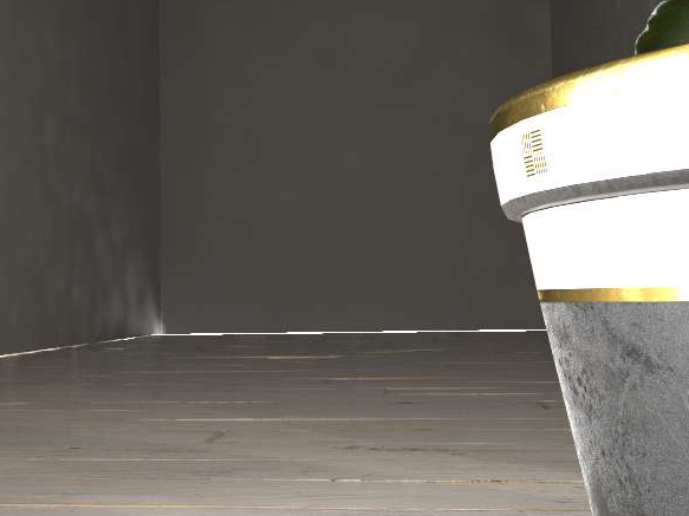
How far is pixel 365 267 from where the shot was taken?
22.7 ft

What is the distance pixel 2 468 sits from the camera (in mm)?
1322

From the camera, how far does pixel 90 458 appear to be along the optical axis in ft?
4.59

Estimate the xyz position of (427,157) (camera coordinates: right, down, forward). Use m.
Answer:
(0.55, -0.67, 6.93)

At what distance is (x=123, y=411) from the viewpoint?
6.59 feet

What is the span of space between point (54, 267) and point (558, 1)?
3538 millimetres

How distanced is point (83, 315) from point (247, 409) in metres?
3.50

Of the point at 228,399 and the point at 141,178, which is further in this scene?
the point at 141,178

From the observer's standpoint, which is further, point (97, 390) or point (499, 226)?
point (499, 226)

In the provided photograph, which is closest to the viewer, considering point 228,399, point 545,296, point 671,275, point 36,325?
point 671,275

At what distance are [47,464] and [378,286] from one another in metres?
5.61

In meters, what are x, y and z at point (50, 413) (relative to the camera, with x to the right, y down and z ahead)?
(-0.56, 0.30, 1.98)

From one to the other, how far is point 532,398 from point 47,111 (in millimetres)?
3339

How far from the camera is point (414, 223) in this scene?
273 inches

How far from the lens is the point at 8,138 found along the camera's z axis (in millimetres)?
4354

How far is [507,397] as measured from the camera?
223 cm

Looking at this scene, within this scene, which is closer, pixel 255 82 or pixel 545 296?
pixel 545 296

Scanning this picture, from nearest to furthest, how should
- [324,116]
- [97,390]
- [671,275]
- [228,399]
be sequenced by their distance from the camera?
[671,275] < [228,399] < [97,390] < [324,116]

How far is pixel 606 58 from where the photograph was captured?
197 inches

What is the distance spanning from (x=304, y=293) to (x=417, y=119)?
4.52ft

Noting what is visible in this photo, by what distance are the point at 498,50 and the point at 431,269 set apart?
1.52 m

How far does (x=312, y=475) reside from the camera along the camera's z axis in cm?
125

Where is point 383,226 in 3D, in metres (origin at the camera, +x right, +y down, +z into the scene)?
(0.26, -0.21, 6.94)
